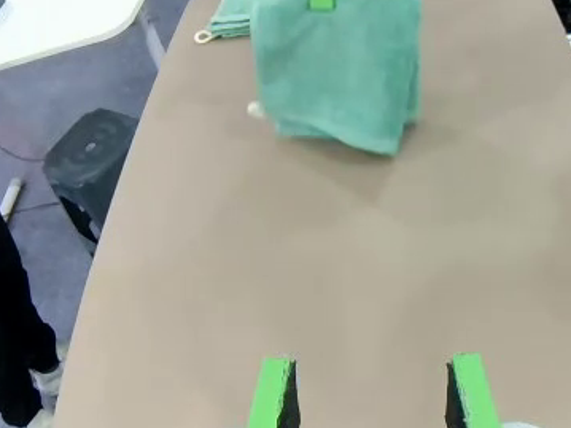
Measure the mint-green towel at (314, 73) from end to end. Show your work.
Real size ≈ 16.7 cm
Endpoints: (256, 73), (419, 73)
Size in the image = 419 - 256 = 163 px
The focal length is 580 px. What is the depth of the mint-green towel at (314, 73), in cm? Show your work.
Depth = focal length · real size / size in the image = 580 · 16.7 / 163 = 59.4 cm
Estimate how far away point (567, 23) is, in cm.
203.4
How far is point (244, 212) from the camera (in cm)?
61.6
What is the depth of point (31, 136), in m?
2.201
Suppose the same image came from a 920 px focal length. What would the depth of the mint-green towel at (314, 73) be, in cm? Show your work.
Depth = focal length · real size / size in the image = 920 · 16.7 / 163 = 94.3 cm
